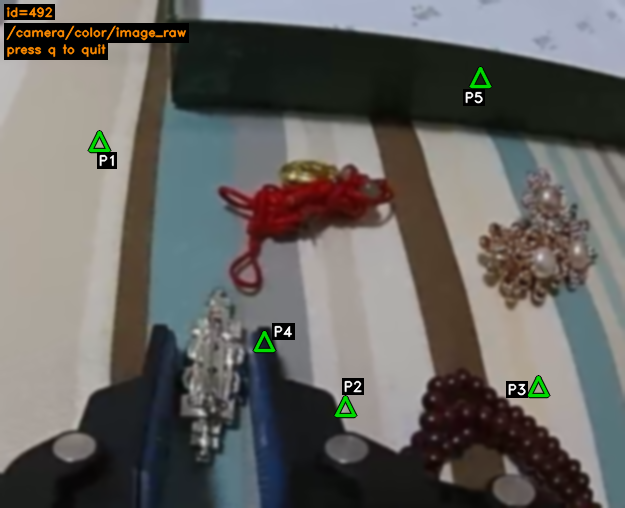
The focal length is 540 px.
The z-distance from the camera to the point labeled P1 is 163 millimeters.
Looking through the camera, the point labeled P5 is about 184 millimeters away.
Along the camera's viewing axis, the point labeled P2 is 131 millimeters out.
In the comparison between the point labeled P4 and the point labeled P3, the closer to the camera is the point labeled P4.
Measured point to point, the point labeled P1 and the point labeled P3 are 155 millimeters apart.
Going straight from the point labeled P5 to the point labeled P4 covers 126 millimeters.
